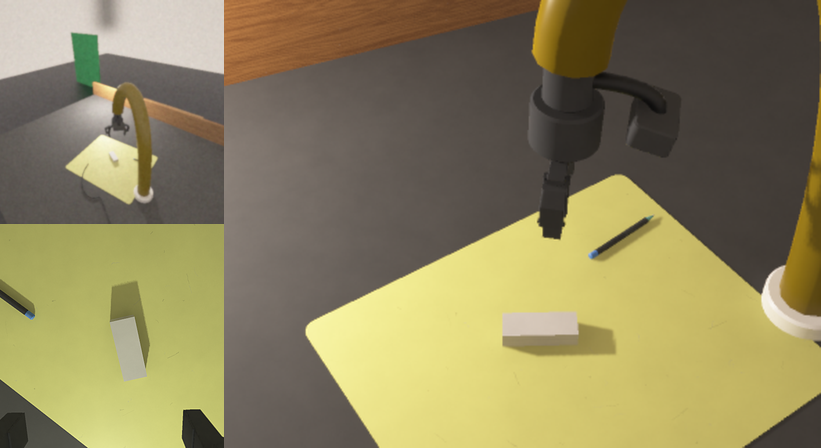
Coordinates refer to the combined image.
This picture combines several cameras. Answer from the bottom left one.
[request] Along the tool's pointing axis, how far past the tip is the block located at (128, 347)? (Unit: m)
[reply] 0.154 metres
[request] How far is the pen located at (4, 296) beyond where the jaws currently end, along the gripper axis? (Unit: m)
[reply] 0.159 metres
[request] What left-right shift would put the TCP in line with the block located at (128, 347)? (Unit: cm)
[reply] 1.6 centimetres to the right
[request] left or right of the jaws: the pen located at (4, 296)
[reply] left
